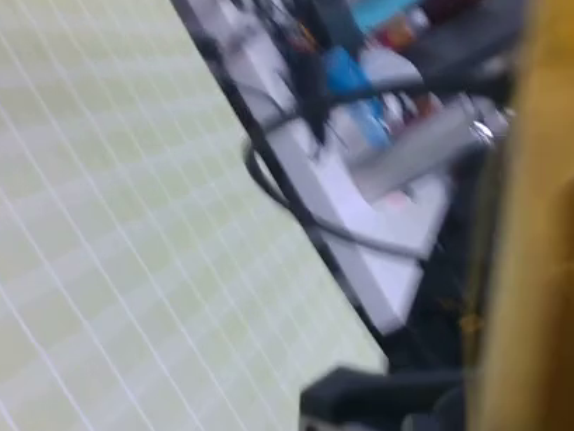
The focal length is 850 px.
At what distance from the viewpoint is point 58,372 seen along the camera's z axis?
0.47m

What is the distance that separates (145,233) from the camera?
2.052 ft

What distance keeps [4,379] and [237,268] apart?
320 mm

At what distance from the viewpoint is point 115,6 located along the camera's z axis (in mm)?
775

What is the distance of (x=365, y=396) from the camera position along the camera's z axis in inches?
7.00

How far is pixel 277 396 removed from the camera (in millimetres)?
684

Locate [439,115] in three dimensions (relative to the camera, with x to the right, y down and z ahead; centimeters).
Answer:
(19.2, -12.5, 106.9)

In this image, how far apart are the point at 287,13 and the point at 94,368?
762 millimetres

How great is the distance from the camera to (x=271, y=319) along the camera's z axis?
751 mm

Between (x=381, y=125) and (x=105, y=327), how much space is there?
716 millimetres

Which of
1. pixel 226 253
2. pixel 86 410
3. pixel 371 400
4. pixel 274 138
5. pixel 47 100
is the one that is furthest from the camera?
pixel 274 138

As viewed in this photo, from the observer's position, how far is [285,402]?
2.280ft

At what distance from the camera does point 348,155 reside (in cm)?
112.8

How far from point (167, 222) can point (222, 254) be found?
0.07 m

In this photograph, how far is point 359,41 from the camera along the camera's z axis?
1226 millimetres

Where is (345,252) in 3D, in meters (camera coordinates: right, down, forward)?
(0.068, 0.042, 0.987)

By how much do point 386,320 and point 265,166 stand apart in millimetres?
229

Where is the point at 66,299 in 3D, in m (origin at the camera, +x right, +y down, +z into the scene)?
(-0.129, 0.050, 0.509)

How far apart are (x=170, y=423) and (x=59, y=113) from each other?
0.23 metres

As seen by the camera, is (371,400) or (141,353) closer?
(371,400)

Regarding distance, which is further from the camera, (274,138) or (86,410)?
(274,138)

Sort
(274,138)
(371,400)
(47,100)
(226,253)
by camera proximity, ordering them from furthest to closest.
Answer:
(274,138) → (226,253) → (47,100) → (371,400)

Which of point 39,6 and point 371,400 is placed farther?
point 39,6
